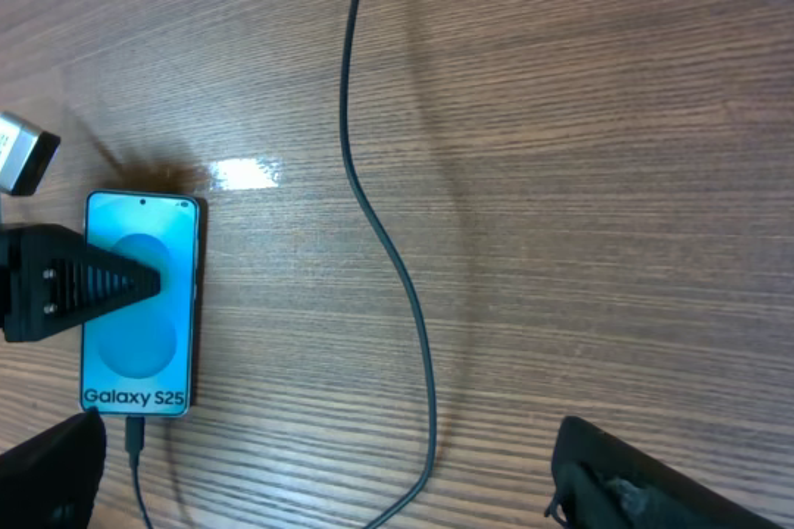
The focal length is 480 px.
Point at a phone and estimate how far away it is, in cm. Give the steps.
Position in the image: (143, 225)
Edges: (135, 412), (143, 192)
Size in the image = √((143 - 135)² + (412 - 192)²) = 220 px
Physical size ≈ 13.8 cm
Distance from the camera = focal length · physical size / size in the image = 480 · 13.8 / 220 = 30.1 cm
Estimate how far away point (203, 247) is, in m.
0.312
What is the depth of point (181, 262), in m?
0.301
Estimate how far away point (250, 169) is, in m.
0.294
